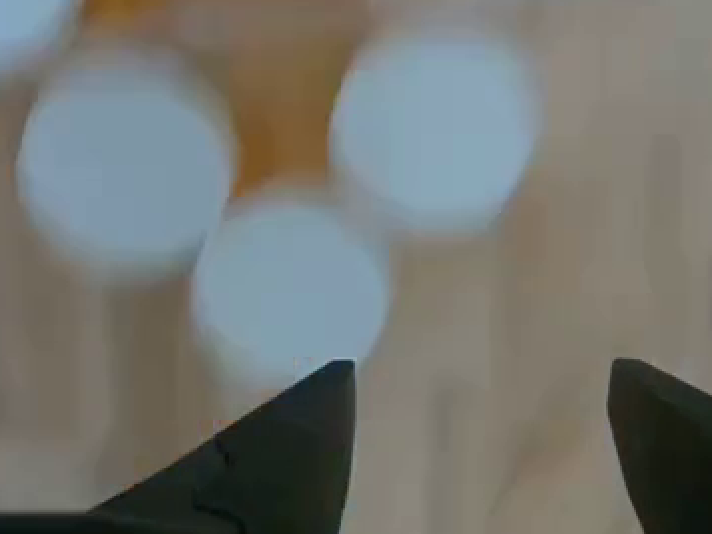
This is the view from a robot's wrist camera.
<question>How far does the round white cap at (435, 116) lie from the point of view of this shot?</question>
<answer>around 143 mm</answer>
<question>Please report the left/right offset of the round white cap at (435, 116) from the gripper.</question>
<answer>left: 8 mm</answer>
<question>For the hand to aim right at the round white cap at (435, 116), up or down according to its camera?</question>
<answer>up</answer>
